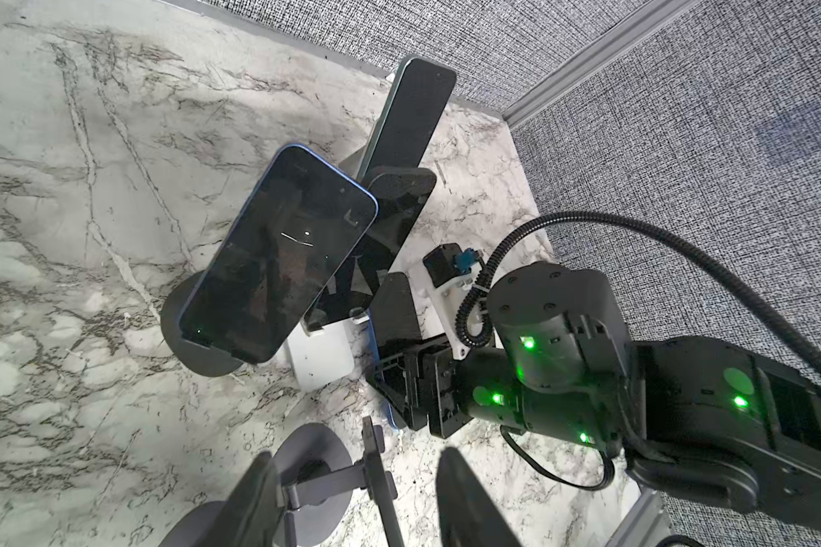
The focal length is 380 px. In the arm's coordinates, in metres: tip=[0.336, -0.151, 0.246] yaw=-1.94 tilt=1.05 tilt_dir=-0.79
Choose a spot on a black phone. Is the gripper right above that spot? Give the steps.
Black phone: at (402, 188)
Where the gripper would land: (156, 462)
Error right in the picture ≈ 0.095 m
Error up in the picture ≈ 0.160 m
Picture right, in the arm's axes = (cos(yaw), sin(yaw)) = (cos(-1.94), sin(-1.94)) = (-0.361, -0.933)
Picture up, in the arm's axes = (-sin(yaw), cos(yaw)) = (0.933, -0.361)
Move = error right × picture right + error up × picture up = 0.095 × (-0.361, -0.933) + 0.160 × (0.933, -0.361) = (0.115, -0.146) m
Goal = tip + move = (0.336, -0.151) + (0.115, -0.146) = (0.451, -0.297) m
Length of the move = √(0.115² + (-0.146)²) = 0.186 m
Lined up (within 0.02 m)? 0.186 ≥ 0.02, so no
